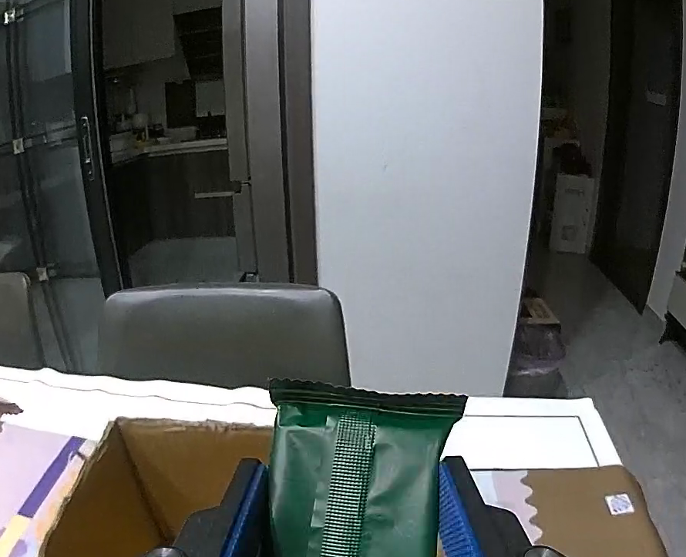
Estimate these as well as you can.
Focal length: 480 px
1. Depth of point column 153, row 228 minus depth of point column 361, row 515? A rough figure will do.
About 3.4 metres further away.
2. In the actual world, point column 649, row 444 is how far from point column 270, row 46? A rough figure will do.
Approximately 1.9 metres.
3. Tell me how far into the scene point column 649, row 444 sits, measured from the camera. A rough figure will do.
Estimated at 1.4 metres.
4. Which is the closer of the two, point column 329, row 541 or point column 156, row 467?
Point column 329, row 541 is closer.
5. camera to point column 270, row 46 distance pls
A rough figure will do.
Its depth is about 1.3 metres.
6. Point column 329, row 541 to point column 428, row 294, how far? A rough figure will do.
Roughly 1.3 metres.
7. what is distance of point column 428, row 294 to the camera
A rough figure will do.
Approximately 1.4 metres.
